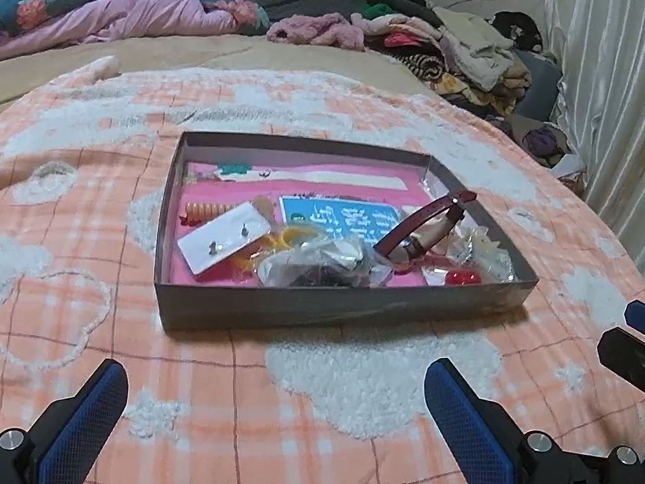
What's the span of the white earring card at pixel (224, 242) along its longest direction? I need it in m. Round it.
0.07 m
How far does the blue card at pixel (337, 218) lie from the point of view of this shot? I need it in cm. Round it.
33 cm
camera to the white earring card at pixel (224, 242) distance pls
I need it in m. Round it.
0.26 m
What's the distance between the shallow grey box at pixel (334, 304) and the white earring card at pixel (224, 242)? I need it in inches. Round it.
3 in
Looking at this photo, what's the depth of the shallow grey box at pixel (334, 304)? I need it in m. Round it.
0.22 m
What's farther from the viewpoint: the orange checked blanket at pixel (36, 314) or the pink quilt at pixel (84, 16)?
the pink quilt
